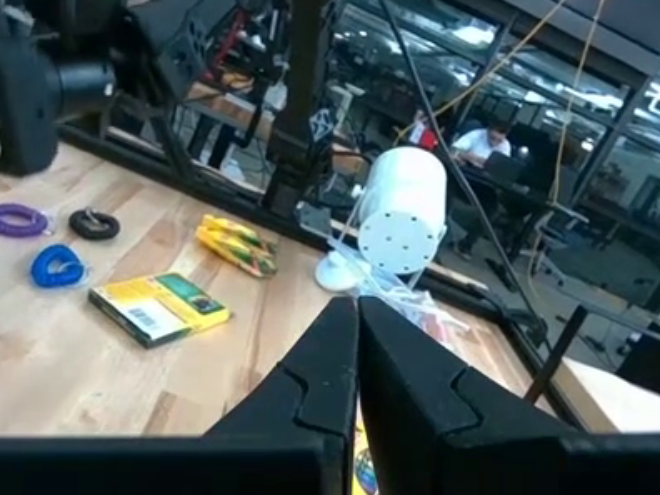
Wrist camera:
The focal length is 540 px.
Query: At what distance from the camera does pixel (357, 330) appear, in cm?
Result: About 9.0 cm.
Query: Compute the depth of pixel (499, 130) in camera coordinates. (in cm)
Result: About 413.7 cm.
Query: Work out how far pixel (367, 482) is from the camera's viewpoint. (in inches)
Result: About 13.2 in.
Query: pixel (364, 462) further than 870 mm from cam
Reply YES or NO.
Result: NO.
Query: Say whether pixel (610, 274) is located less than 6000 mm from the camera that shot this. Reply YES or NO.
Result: YES.
